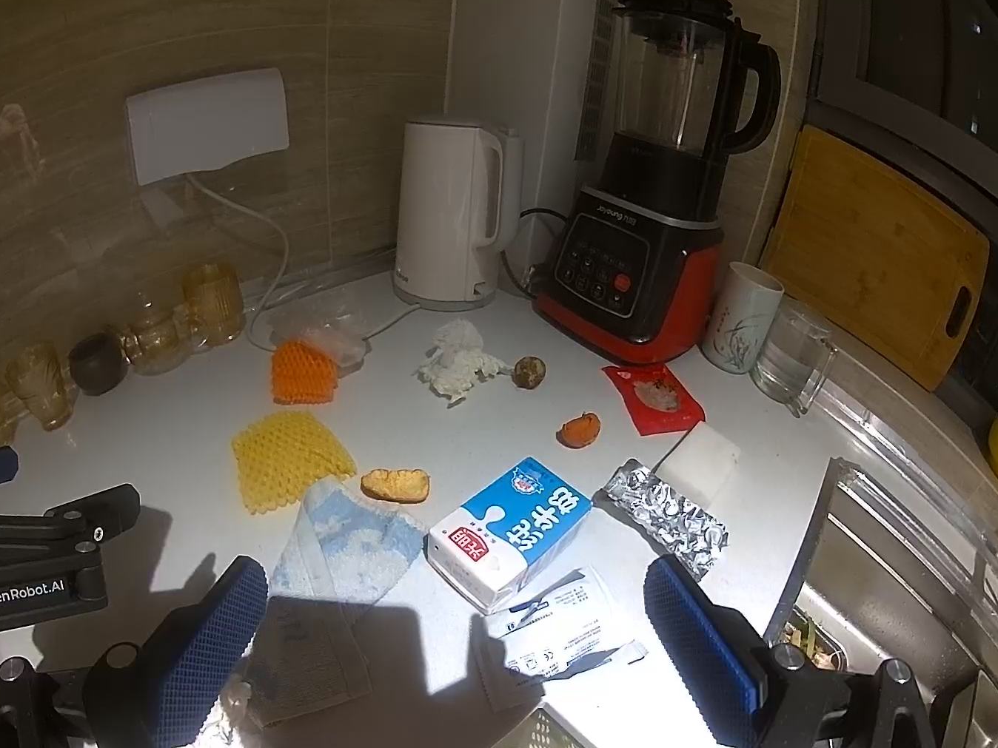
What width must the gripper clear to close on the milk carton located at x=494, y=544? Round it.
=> 7 centimeters
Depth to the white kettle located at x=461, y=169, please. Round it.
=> 47 centimeters
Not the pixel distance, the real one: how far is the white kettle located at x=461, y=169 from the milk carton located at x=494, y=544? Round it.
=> 42 centimeters
